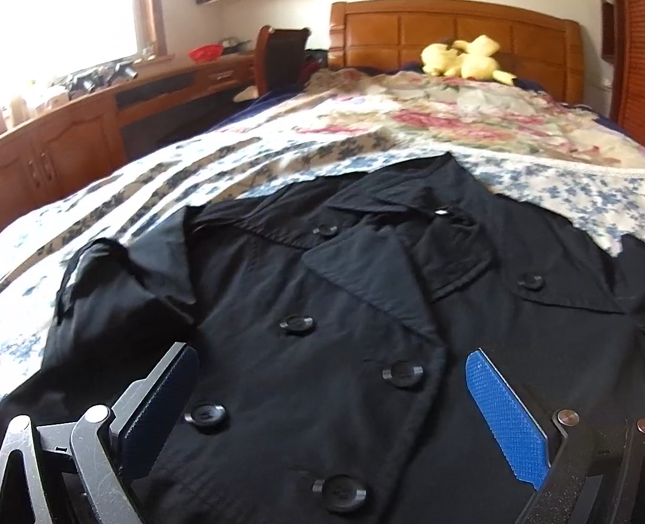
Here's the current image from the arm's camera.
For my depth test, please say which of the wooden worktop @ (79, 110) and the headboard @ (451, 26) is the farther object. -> the headboard
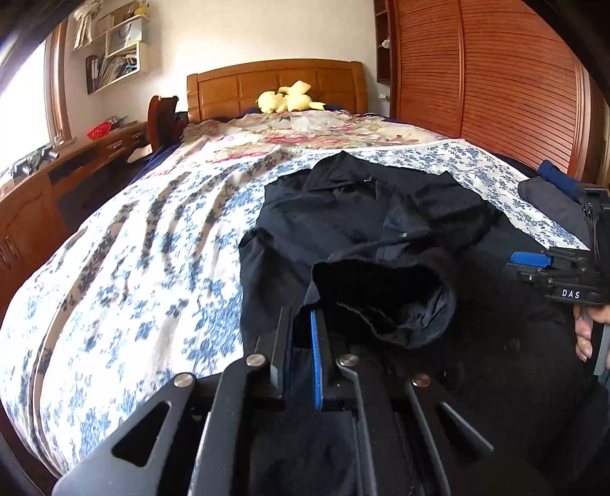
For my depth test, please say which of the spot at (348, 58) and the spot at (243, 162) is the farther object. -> the spot at (348, 58)
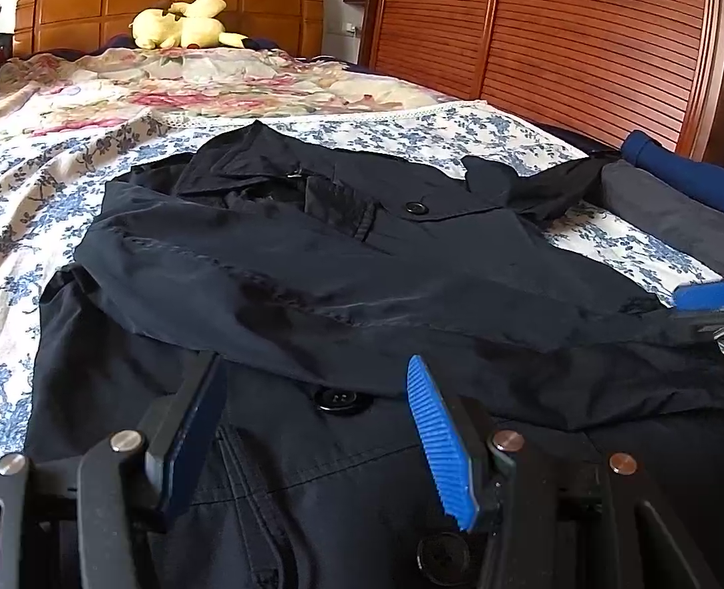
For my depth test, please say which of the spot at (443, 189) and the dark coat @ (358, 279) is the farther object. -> the spot at (443, 189)
